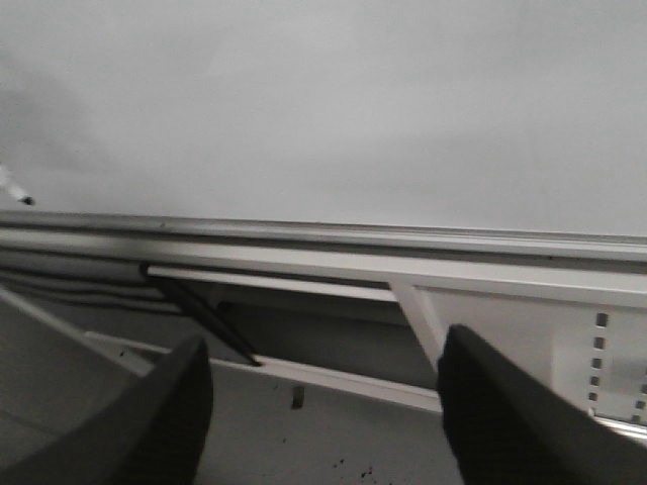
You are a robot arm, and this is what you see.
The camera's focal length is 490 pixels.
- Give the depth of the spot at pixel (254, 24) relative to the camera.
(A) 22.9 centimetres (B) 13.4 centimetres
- A
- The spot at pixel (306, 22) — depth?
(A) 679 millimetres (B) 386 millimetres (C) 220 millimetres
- C
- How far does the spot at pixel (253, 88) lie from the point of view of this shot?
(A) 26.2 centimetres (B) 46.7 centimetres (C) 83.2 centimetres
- A
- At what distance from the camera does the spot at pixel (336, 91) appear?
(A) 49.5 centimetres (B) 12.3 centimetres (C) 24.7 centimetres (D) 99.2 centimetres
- C
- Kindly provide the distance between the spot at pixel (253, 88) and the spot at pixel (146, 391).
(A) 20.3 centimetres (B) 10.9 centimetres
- A
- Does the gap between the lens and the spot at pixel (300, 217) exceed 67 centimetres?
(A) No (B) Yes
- A
